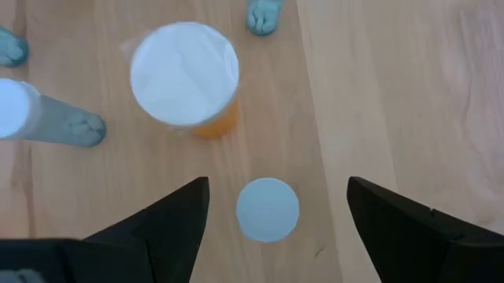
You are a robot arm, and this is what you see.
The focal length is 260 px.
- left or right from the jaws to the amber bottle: Left.
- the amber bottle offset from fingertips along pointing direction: 0.4 inches.
